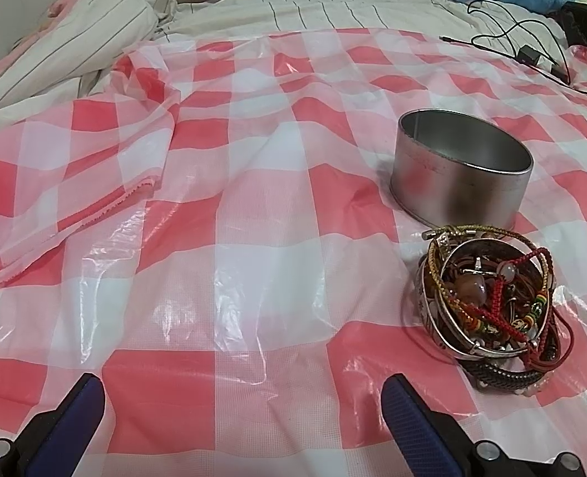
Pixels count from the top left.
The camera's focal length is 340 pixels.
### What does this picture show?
A red-and-white checked plastic sheet is spread out with an empty metal container and a pile of bracelets and beads on its right side, while dark gripper fingers show at the bottom edge.

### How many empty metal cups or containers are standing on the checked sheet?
Just one

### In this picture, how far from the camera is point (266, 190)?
roughly 203 mm

